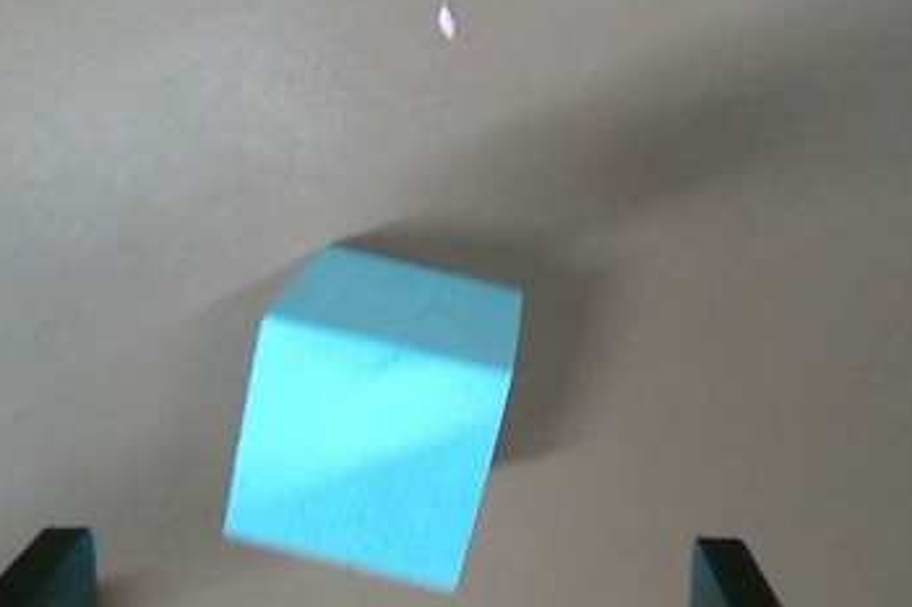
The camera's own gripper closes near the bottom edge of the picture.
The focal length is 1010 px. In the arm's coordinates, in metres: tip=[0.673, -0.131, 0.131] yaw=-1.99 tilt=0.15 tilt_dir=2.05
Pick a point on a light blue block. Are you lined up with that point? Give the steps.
Light blue block: pixel (384, 358)
Going straight down, the gripper lands at: (444, 409)
Offset right in the picture ≈ -0.014 m
Offset up in the picture ≈ 0.012 m
Picture right, in the arm's axes = (cos(yaw), sin(yaw)) = (cos(-1.99), sin(-1.99)) = (-0.407, -0.913)
Picture up, in the arm's axes = (-sin(yaw), cos(yaw)) = (0.913, -0.407)
Move = offset right × picture right + offset up × picture up = -0.014 × (-0.407, -0.913) + 0.012 × (0.913, -0.407) = (0.017, 0.008) m
Goal = tip + move = (0.673, -0.131) + (0.017, 0.008) = (0.690, -0.123) m
Length of the move = √(0.017² + 0.008²) = 0.019 m
Lined up (within 0.02 m)? 0.019 < 0.02, so yes
